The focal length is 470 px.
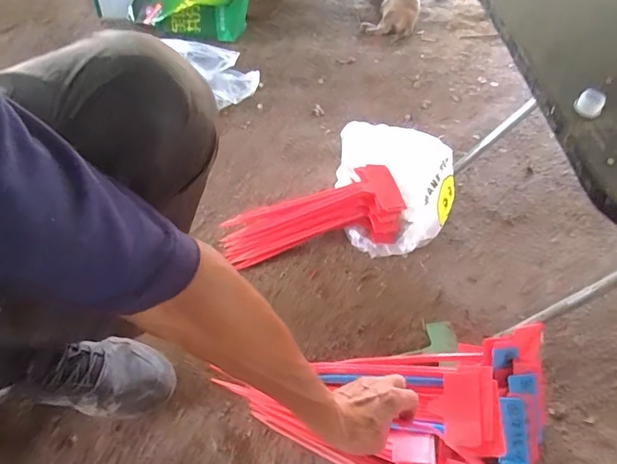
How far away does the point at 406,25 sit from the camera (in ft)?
4.218

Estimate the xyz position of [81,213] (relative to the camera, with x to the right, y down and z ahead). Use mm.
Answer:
(-130, -11, 271)

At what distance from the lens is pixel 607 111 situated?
329mm

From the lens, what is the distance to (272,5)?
1.357 m

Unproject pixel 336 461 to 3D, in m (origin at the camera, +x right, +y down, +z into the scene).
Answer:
(0.037, 0.300, 0.624)

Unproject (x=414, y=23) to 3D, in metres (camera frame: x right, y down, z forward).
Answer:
(0.299, -0.585, 1.283)

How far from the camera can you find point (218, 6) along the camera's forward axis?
111.5 centimetres

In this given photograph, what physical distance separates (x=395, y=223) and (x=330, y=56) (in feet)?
1.934

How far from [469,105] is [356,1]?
532mm

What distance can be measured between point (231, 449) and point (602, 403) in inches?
21.26

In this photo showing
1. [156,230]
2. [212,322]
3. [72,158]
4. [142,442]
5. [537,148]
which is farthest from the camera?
[537,148]

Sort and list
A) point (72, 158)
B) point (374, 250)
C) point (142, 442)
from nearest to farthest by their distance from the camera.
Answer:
1. point (72, 158)
2. point (142, 442)
3. point (374, 250)

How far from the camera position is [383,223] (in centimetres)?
82.9

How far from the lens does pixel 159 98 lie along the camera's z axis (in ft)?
1.096

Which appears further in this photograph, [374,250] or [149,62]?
[374,250]

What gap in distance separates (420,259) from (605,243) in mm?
360

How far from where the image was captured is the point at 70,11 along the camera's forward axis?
129.6 centimetres

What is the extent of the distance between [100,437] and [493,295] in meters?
0.623

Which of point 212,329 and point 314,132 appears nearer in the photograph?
point 212,329

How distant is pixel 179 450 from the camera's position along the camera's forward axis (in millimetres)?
624

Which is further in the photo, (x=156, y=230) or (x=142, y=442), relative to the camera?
(x=142, y=442)

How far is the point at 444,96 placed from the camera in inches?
44.80

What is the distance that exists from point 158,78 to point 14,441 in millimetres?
529
